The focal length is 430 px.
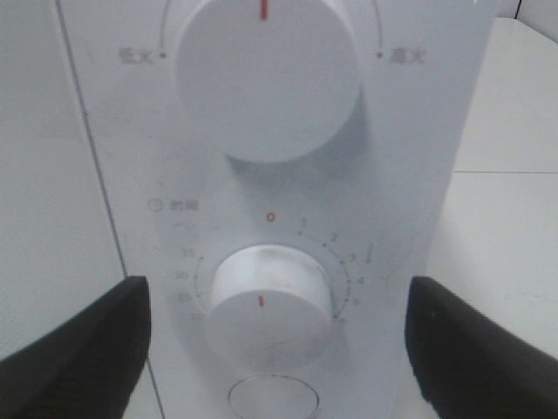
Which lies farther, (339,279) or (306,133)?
(339,279)

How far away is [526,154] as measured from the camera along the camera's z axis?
43.4 centimetres

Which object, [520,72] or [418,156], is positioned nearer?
[418,156]

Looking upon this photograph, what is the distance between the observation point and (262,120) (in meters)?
0.089

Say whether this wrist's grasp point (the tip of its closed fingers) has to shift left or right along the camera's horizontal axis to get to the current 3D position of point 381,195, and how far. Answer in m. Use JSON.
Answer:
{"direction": "right", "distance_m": 0.027}

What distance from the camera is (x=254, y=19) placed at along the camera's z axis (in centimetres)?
7.9

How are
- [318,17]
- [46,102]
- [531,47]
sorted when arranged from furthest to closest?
[531,47]
[46,102]
[318,17]

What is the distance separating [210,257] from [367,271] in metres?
0.048

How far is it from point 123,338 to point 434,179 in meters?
0.085

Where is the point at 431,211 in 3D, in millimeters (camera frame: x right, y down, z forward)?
(41, 5, 119)

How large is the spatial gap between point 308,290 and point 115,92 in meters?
0.070

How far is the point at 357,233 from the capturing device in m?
0.124

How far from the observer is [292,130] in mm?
90

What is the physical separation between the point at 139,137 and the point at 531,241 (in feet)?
1.028

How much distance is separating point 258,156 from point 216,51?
2.3cm

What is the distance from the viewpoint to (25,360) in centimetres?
7.5

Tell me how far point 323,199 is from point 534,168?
0.374m

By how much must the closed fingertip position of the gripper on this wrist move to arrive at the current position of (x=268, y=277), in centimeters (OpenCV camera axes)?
(-0.3, -0.9, -0.3)

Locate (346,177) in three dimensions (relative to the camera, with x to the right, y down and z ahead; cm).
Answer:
(1.8, -0.4, 11.4)

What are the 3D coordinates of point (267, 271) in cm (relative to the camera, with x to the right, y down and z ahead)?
(-0.3, 2.2, 11.9)

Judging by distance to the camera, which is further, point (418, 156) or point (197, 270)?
point (197, 270)

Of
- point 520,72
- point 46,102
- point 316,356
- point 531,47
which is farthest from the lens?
point 531,47

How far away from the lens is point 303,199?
11.8cm

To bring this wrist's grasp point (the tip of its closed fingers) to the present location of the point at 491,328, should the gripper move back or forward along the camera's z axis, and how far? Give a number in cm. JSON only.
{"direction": "back", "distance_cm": 2.9}

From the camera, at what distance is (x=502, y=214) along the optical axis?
35.5cm

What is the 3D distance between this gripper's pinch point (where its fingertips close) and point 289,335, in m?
0.010

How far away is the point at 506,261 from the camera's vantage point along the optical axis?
1.011 ft
